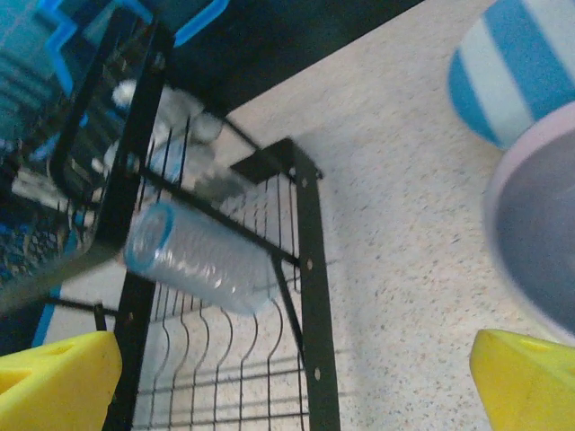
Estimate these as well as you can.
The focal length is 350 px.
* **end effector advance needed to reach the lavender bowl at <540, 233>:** 0.13 meters
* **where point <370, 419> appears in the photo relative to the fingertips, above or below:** below
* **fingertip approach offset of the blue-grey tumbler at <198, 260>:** 0.19 meters
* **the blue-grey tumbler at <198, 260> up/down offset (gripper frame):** down by 0.10 meters
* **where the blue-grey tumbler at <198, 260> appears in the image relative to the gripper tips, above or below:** above
